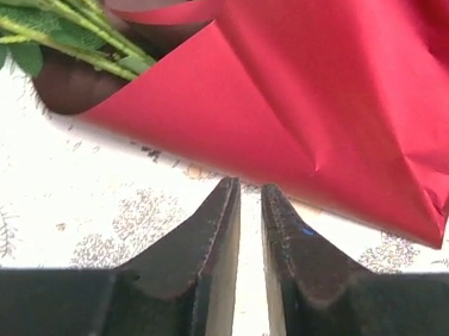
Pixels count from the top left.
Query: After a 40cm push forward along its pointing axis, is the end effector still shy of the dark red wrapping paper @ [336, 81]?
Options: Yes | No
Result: No
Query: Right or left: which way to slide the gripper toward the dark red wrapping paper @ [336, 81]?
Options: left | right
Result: right
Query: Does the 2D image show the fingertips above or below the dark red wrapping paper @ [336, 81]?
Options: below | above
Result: below
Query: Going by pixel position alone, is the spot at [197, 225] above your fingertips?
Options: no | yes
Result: no
